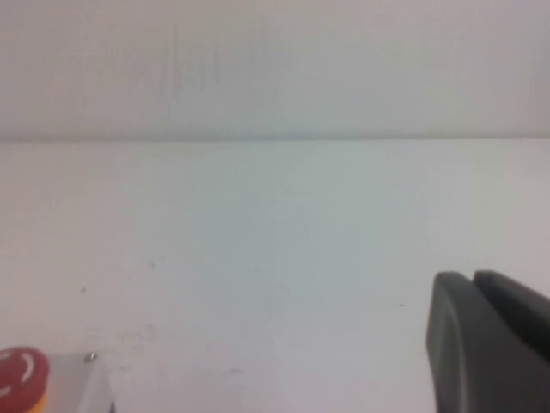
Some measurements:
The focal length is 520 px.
Of the pair point [333, 101] and point [148, 228], the one farther out is point [333, 101].
The z-distance from the camera to point [398, 21] is 68.1 cm.
Comparing point [114, 205] and point [278, 148], the more distant object is point [278, 148].
In the depth comparison of point [267, 88] and point [105, 223], the closer one is point [105, 223].
The actual distance between point [267, 88] and point [114, 205] is close to 27.1 cm.
